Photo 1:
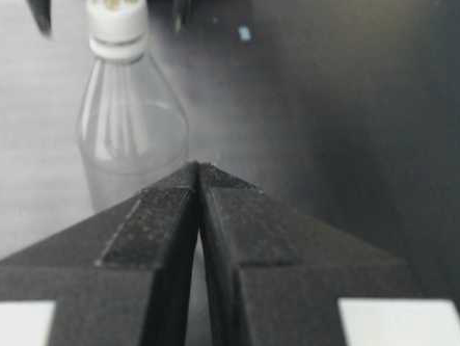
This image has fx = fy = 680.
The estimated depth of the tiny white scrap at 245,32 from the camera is 0.669 meters.
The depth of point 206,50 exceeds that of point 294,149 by 0.102 meters.
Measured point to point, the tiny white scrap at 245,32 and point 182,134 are 0.303 meters apart.
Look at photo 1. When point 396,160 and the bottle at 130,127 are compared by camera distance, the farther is point 396,160.
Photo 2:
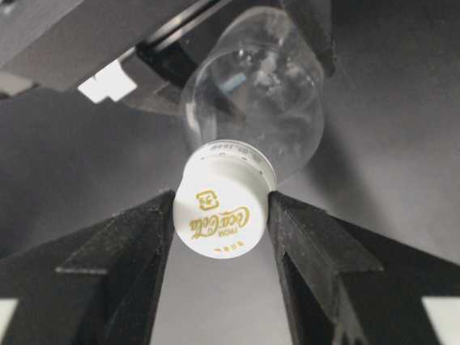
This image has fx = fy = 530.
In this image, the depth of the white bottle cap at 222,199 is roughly 0.159 meters.
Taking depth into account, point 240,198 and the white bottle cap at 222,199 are 0.006 meters apart.
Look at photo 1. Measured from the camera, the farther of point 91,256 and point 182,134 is point 182,134.
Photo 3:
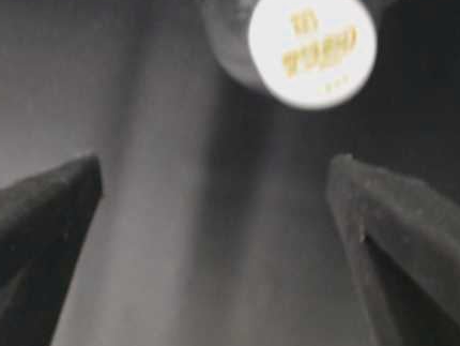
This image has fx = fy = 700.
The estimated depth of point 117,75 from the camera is 0.383 meters.
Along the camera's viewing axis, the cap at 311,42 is 0.179 meters out.
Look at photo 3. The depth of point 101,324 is 0.428 meters.
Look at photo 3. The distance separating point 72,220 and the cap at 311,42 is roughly 0.080 meters.
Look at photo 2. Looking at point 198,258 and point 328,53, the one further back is point 198,258.
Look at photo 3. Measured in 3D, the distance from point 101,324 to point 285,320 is 0.112 meters.
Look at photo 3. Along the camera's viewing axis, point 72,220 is 0.135 meters out.
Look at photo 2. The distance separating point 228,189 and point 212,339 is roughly 0.334 meters.
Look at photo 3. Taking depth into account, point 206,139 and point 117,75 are 0.061 meters apart.
